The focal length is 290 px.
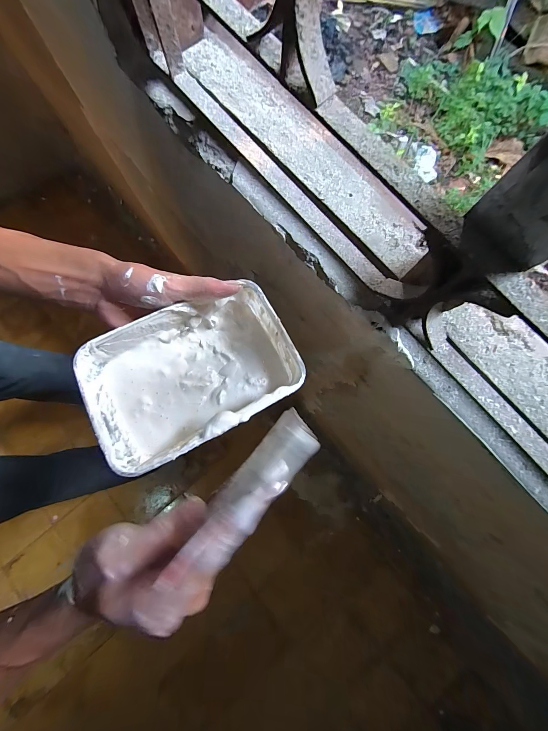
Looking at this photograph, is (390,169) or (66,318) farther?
(66,318)

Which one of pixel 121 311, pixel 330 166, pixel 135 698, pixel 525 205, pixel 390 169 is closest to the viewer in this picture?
pixel 525 205

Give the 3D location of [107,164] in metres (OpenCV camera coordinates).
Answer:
(-0.705, -0.848, 1.203)

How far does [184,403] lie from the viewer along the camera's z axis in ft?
0.864

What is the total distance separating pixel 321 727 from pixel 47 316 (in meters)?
1.714

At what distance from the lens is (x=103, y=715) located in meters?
0.978

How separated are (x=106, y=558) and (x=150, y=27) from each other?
47.0 centimetres

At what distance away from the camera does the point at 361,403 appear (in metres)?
0.512

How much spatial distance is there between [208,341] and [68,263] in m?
0.139

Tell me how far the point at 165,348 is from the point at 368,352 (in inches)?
8.71

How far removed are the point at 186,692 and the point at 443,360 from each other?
146.4 centimetres

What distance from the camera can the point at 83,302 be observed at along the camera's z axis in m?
0.264

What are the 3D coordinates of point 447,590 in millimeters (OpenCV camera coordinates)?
(555, 724, 967)

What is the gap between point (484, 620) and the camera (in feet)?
3.058

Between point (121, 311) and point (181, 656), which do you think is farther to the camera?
point (181, 656)

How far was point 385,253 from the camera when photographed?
11.25 inches

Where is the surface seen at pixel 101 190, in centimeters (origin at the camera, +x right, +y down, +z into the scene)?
(-76.4, -77.3, 126.4)

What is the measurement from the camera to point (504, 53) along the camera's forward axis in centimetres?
144.9

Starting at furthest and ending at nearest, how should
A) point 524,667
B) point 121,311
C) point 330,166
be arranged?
point 524,667 > point 330,166 > point 121,311

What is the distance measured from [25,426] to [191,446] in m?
1.259

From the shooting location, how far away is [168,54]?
0.287m

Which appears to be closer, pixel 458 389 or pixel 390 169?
pixel 390 169

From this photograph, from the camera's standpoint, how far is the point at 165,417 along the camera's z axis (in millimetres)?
260
